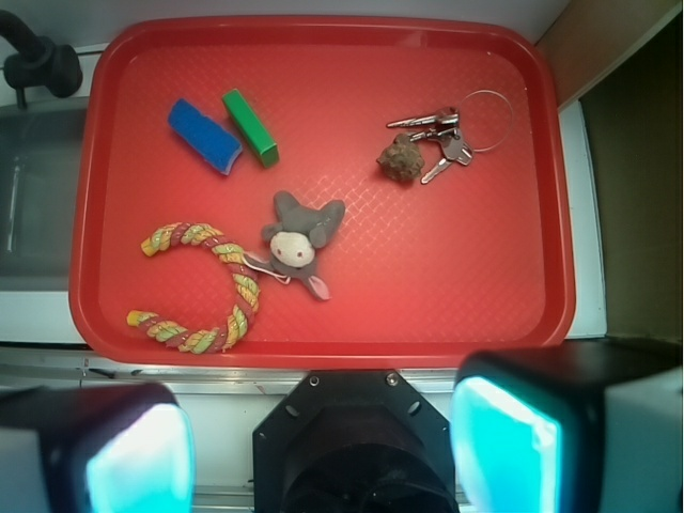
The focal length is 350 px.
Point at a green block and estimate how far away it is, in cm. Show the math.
Location: (249, 126)
Edge pixels: (228, 92), (275, 163)
Size in the image = √((275 - 228)² + (163 - 92)²) = 85 px
Real size ≈ 6.8 cm
Depth = focal length × real size / size in the image = 350 × 6.8 / 85 = 28.0 cm
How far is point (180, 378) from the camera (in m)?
0.29
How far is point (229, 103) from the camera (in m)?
0.28
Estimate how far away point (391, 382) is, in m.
0.27
